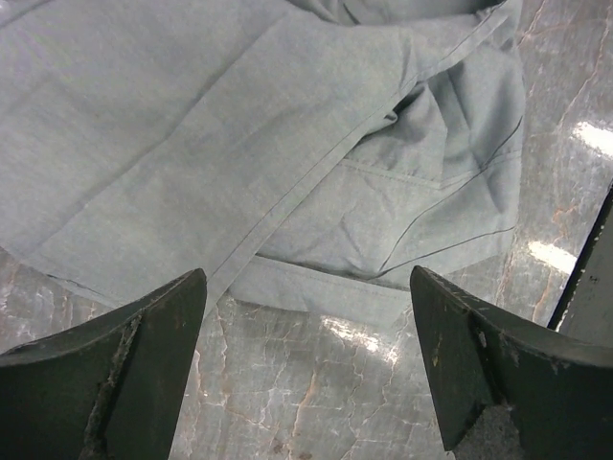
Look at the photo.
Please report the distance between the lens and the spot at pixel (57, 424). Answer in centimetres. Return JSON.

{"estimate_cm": 6.5}

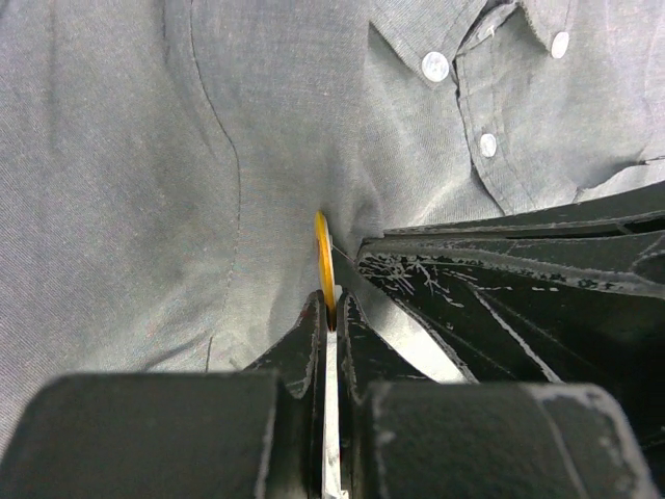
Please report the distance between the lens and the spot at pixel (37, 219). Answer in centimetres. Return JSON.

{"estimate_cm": 14.1}

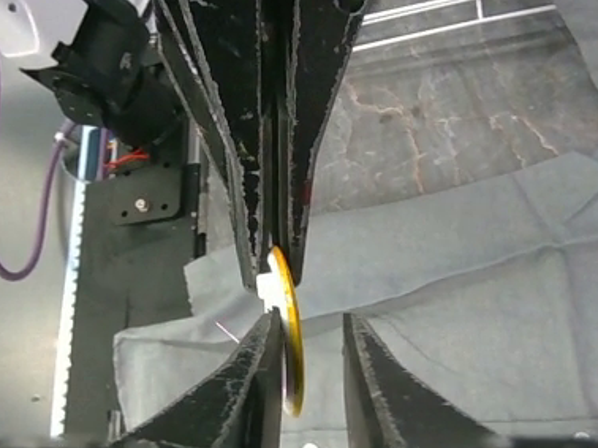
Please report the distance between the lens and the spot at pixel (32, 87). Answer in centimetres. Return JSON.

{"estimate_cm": 66.5}

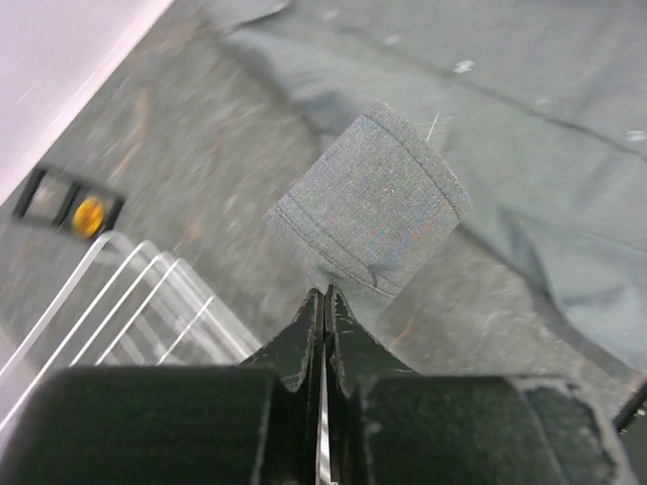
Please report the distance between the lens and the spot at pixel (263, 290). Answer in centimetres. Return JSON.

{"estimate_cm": 43.5}

